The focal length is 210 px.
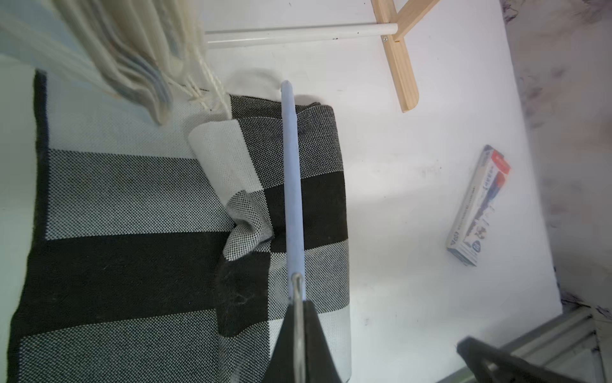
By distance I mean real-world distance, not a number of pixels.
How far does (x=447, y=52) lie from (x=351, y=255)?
0.367 m

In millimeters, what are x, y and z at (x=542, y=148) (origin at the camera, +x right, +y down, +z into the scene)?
(527, -82, 468)

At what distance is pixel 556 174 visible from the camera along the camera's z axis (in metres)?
0.454

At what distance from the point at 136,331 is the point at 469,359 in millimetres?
280

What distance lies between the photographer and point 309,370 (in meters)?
0.060

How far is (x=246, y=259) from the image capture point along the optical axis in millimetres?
222

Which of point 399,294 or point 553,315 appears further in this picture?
point 553,315

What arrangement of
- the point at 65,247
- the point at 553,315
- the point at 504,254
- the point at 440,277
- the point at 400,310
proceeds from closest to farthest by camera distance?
1. the point at 65,247
2. the point at 400,310
3. the point at 440,277
4. the point at 504,254
5. the point at 553,315

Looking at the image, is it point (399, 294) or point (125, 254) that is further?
point (399, 294)

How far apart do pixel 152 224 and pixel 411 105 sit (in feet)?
1.185

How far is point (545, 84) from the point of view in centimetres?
45.2

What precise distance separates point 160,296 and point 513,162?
58.2 centimetres

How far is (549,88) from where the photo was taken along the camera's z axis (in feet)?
1.466

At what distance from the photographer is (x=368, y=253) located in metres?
0.287

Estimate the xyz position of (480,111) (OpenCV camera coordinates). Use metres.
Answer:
(0.318, -0.130, 0.382)

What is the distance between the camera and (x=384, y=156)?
30.7 cm

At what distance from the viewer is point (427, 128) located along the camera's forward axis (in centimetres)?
34.0
